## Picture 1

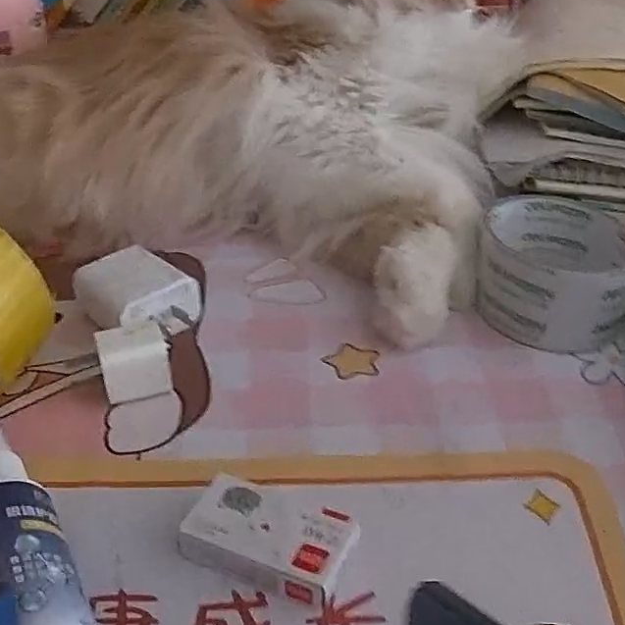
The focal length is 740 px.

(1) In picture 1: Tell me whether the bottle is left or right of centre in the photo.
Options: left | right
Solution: left
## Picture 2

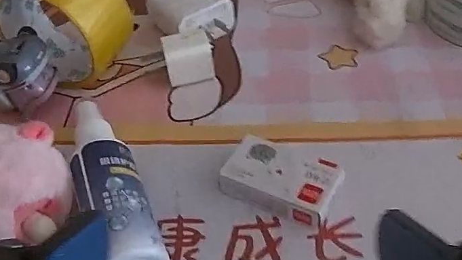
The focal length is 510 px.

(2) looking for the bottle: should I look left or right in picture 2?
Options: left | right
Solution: left
